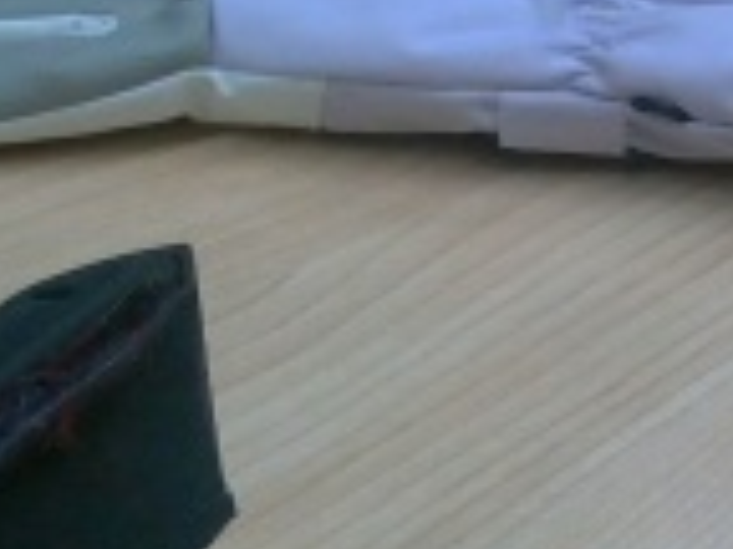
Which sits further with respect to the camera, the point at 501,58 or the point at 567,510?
the point at 501,58

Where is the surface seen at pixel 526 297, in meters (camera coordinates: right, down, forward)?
(0.030, 0.004, 0.207)

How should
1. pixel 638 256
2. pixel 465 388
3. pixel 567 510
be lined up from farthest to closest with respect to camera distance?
pixel 638 256
pixel 465 388
pixel 567 510

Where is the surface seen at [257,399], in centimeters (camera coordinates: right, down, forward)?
(-1.7, 2.1, 19.8)

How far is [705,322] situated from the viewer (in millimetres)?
192

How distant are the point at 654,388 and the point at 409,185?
0.276 ft

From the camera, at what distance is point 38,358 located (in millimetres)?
77

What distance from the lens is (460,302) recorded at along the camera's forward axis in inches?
8.23

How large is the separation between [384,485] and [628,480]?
1.49 inches

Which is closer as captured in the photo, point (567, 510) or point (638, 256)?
point (567, 510)

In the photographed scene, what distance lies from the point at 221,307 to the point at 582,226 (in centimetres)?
7.1

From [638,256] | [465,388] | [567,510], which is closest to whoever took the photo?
[567,510]

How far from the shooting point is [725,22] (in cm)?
21.3

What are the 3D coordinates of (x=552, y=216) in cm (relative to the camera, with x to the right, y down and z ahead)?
(3.8, -1.2, 22.7)

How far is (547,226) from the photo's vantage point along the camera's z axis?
0.224m

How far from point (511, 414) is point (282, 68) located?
3.94 inches

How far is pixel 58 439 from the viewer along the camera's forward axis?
74 mm

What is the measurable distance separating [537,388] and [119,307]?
0.114 metres

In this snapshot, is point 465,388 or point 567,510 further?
point 465,388

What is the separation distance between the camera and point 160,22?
265 mm

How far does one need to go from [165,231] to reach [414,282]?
58 millimetres

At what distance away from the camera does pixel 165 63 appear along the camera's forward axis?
10.18 inches

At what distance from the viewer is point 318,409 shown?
0.193 meters
